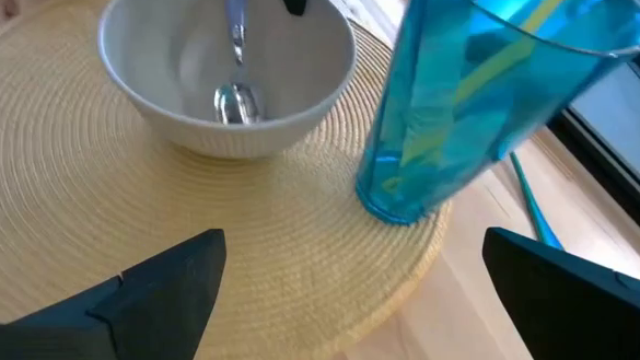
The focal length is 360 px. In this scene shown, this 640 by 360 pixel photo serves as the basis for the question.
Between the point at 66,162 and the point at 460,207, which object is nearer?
the point at 66,162

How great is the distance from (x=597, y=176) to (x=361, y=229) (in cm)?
24.4

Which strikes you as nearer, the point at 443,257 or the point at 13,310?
the point at 13,310

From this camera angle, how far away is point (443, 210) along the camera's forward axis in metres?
0.267

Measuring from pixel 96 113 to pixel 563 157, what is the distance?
0.399 metres

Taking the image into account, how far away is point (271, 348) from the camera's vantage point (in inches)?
7.71

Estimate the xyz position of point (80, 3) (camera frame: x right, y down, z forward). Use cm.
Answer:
(-21.2, -15.6, 31.5)

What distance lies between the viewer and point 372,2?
40.9 centimetres

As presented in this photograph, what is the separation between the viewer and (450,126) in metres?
0.161

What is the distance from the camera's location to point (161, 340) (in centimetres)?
7.3

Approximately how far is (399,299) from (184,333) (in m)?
0.170

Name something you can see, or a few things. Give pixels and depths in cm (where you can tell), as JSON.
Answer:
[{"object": "blue see-through cup", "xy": [463, 105]}, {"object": "metal spoon", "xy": [235, 102], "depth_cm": 26.2}]

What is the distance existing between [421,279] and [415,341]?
40 mm

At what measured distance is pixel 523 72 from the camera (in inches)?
4.94

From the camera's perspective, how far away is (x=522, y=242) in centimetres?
9.1

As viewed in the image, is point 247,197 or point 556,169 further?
point 556,169

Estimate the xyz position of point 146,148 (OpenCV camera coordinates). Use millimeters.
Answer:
(-121, -22, 249)

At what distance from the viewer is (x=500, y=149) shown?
16.5 centimetres
